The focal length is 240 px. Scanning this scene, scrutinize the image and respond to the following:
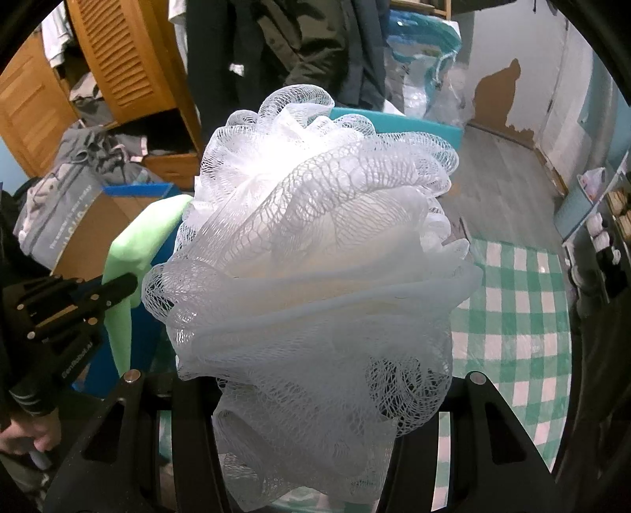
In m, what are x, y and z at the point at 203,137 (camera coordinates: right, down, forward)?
(-0.276, -0.318, 0.560)

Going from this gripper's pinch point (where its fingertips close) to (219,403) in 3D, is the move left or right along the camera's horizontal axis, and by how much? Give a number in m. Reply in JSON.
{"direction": "left", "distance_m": 0.032}

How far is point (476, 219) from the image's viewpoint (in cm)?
77.6

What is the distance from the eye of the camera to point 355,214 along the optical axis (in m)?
0.075

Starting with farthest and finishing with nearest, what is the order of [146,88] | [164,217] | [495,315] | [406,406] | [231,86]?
[146,88]
[231,86]
[495,315]
[164,217]
[406,406]

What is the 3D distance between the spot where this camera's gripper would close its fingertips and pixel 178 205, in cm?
14.2

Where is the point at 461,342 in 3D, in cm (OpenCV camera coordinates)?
(20.4, 11.5, 25.7)

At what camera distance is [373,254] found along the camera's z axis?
71mm

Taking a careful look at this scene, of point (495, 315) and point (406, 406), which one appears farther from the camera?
point (495, 315)

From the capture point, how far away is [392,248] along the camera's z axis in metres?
0.071

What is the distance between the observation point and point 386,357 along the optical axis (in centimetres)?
6.4

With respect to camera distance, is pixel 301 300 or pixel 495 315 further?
pixel 495 315

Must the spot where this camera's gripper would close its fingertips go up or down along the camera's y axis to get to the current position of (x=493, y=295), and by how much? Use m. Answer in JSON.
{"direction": "down", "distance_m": 0.023}

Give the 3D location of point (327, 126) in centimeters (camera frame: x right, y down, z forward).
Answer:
(1.0, -5.6, 9.6)

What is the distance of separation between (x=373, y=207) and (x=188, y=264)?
0.066 metres

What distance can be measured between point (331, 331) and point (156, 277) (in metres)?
0.067

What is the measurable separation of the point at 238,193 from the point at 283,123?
0.141ft

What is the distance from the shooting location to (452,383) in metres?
0.068

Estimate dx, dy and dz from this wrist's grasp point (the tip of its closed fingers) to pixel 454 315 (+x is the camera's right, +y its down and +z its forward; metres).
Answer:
(0.198, 0.045, 0.147)

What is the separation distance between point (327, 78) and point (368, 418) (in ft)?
1.653

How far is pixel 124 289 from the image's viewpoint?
15.1 centimetres

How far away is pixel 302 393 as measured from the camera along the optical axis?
0.066 metres

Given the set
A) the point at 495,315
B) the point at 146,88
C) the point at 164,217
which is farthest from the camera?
the point at 146,88

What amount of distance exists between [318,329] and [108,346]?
0.278 meters

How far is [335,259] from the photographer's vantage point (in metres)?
0.072

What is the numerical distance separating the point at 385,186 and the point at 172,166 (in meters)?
1.018

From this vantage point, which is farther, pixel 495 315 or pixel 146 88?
pixel 146 88
